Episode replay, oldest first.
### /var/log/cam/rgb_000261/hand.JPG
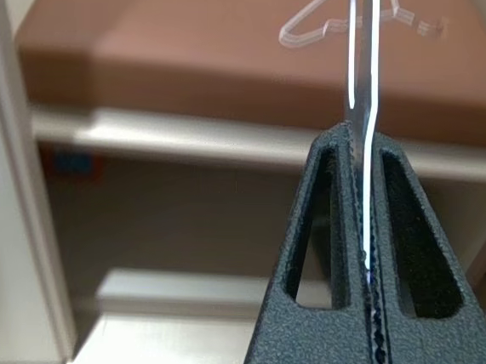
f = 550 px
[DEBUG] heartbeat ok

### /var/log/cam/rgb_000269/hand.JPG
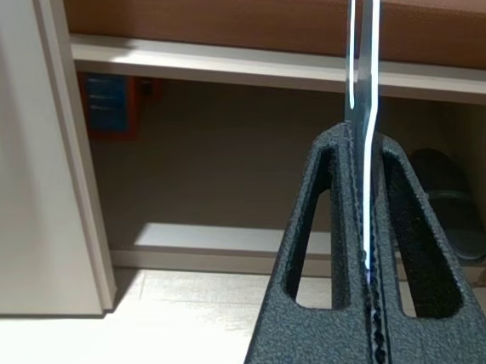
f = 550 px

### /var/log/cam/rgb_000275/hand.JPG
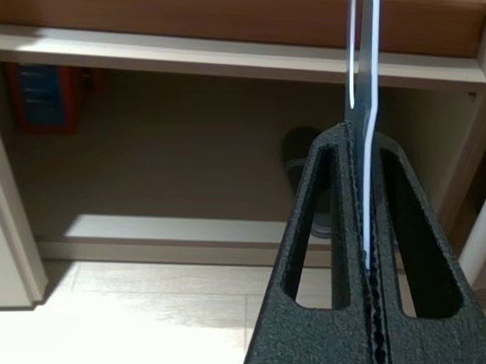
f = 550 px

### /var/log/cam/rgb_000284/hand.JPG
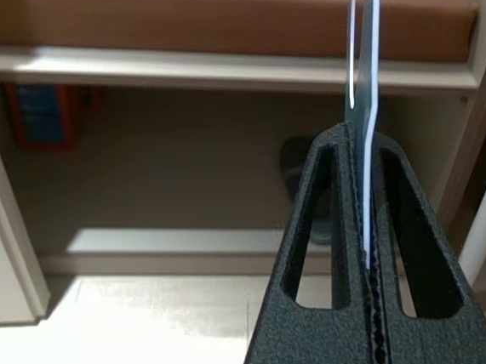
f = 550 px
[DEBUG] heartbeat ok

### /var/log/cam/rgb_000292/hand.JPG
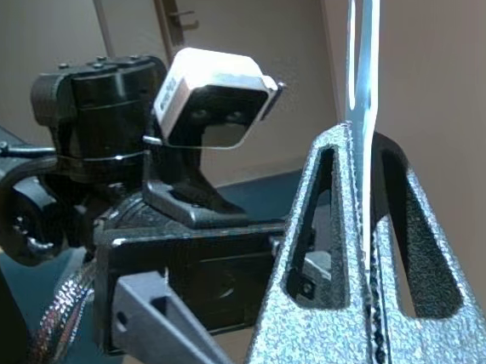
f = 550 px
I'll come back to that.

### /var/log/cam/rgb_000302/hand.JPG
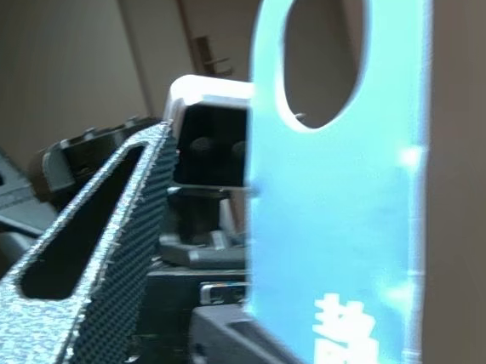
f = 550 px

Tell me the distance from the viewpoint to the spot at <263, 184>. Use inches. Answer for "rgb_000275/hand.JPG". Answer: Roughly 42.7 inches
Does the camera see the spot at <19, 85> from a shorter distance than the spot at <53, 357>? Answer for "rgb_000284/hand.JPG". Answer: No
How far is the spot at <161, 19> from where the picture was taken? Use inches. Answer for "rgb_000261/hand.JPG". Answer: Roughly 30.2 inches
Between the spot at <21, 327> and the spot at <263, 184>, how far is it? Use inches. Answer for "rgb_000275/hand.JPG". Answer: Roughly 19.1 inches
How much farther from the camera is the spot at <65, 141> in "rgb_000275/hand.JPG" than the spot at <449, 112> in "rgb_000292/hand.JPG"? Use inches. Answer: 22.8 inches
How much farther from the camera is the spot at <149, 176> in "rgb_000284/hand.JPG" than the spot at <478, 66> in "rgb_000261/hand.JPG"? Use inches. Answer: 13.4 inches
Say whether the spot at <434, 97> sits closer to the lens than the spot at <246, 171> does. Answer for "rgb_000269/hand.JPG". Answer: Yes
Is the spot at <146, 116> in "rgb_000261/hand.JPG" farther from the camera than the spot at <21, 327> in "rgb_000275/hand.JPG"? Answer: No
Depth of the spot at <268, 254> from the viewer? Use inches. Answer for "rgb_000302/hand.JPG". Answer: Roughly 7.2 inches
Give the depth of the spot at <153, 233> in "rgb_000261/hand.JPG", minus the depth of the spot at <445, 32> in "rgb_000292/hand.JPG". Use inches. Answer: 22.1 inches
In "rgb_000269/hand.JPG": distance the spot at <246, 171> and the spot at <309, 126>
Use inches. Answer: Roughly 7.7 inches
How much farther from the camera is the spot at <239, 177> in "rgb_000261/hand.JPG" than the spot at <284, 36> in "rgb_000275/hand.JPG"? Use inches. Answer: 18.0 inches
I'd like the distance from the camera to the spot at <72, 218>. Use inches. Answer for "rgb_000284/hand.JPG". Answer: Roughly 41.4 inches
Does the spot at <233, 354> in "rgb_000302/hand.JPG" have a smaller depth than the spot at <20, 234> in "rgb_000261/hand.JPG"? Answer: Yes
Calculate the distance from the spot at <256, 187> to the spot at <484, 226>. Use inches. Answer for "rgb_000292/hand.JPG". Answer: Roughly 97.8 inches
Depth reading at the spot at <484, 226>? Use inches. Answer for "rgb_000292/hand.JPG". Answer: Roughly 21.5 inches
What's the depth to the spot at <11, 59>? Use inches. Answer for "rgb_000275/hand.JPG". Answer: Roughly 28.8 inches
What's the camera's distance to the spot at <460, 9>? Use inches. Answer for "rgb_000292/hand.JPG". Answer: Roughly 19.3 inches
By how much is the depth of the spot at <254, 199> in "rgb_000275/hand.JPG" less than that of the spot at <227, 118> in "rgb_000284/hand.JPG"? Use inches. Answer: 7.6 inches
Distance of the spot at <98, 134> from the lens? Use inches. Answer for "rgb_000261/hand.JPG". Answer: Roughly 29.1 inches
